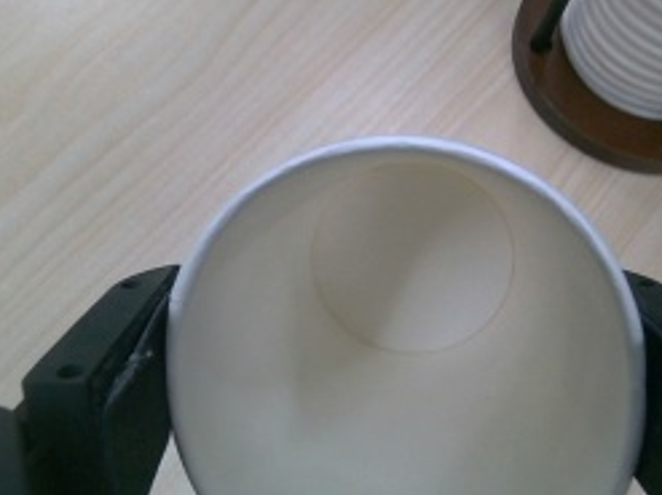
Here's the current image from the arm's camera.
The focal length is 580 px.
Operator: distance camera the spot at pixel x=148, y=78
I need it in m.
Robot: 0.24m
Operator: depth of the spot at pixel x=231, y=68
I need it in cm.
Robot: 24cm
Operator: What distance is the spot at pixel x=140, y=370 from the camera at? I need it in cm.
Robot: 8cm
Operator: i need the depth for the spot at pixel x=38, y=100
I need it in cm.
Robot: 23cm
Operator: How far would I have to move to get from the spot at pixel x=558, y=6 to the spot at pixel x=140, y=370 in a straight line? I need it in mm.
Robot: 194mm
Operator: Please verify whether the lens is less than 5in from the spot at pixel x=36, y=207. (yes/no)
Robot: no
